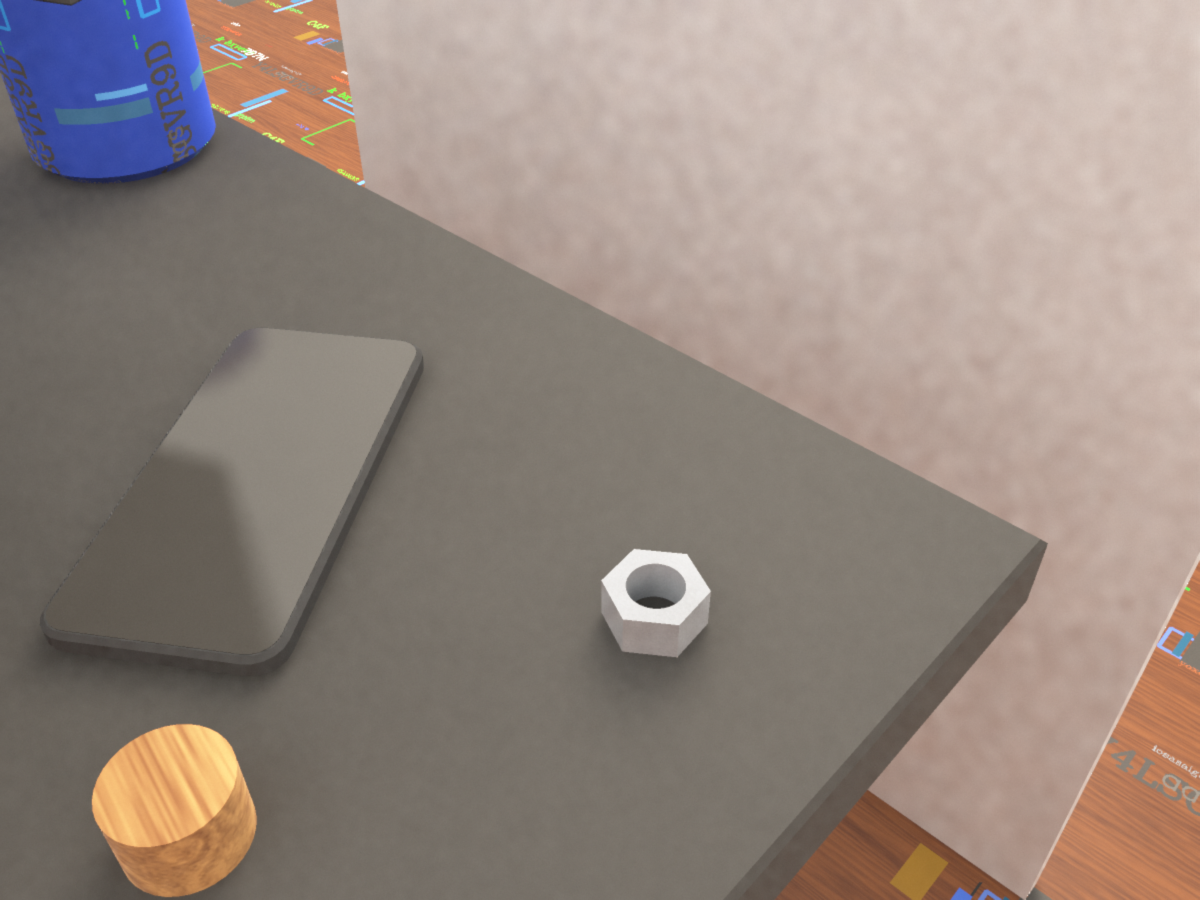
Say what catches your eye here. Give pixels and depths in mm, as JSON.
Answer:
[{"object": "cylinder", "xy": [175, 810], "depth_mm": 244}]

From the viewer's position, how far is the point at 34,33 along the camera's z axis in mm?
454

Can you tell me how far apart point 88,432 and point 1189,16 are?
492 millimetres

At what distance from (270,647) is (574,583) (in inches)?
3.34

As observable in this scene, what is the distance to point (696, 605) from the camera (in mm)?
298

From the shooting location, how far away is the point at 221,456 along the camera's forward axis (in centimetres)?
35.2

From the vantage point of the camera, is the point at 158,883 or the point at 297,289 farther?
the point at 297,289

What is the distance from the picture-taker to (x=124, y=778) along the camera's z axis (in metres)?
0.250

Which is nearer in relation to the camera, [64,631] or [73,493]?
[64,631]

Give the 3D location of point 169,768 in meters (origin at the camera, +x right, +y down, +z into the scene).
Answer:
(-0.097, 0.071, 0.252)

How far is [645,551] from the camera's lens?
0.313 m

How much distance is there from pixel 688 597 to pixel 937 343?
0.443 metres

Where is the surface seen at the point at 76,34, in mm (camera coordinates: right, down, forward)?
(-212, -168, 455)

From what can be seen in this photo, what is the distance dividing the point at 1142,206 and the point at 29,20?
0.514 m

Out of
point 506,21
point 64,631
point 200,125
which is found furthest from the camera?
point 506,21

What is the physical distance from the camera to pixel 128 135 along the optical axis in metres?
0.487

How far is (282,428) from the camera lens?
14.24 inches

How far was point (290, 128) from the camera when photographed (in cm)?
195.8
